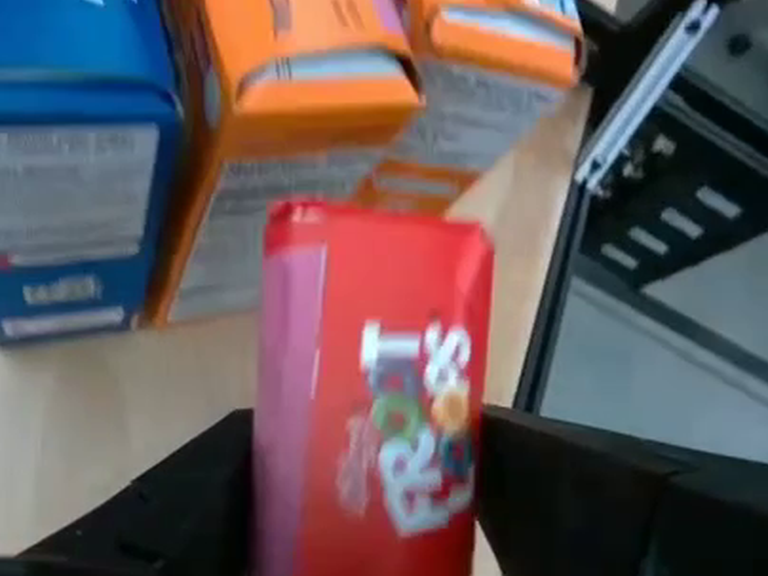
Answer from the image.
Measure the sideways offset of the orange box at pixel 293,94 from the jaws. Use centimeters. left: 1.1
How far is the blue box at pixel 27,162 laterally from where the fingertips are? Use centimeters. left: 5.5
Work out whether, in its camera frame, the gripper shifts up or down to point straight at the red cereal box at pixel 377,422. up
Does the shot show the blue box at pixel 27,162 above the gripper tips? yes
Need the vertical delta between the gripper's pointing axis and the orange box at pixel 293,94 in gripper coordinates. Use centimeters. up: 5.7
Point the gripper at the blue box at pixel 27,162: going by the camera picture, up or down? up
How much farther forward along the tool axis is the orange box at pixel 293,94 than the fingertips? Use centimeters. 1.3
